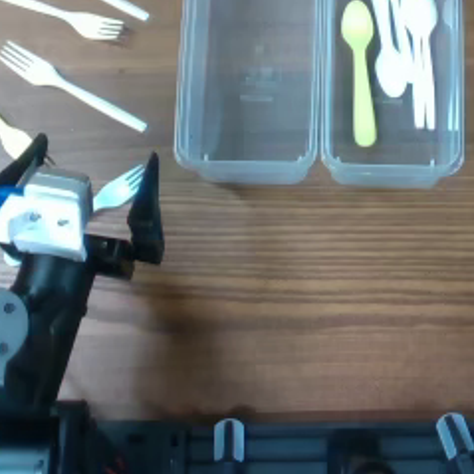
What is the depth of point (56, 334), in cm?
67.4
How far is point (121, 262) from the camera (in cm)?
70.8
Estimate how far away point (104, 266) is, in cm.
71.9
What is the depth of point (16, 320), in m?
0.598
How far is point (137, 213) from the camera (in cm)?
70.5
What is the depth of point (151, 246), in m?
0.718
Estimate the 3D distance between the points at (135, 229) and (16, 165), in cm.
11.6
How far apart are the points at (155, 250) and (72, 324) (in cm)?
8.5
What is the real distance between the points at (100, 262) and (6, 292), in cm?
11.0
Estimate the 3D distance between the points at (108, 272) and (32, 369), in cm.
11.8
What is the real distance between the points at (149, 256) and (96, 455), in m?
0.161
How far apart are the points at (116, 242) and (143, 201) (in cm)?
4.1
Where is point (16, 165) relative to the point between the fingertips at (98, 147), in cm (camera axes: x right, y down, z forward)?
-5.8, 1.4, -3.1
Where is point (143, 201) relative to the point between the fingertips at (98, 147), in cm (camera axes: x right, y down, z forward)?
4.8, 4.1, -4.9
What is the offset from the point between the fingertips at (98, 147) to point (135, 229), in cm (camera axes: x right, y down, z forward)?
4.3, 6.2, -5.8
